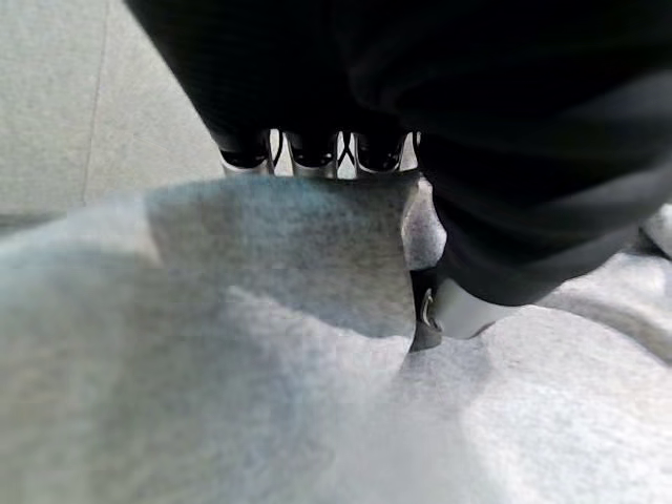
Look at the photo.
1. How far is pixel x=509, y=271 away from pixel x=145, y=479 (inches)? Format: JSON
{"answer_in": 4.4}
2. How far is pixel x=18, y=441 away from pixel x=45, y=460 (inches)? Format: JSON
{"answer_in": 0.3}
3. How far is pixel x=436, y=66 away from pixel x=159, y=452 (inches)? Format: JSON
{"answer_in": 4.6}
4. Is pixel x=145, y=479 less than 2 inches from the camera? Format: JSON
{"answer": false}
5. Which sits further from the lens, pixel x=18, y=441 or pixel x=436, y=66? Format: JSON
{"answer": "pixel x=18, y=441"}
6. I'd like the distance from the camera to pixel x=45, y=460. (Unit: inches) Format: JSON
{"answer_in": 3.3}
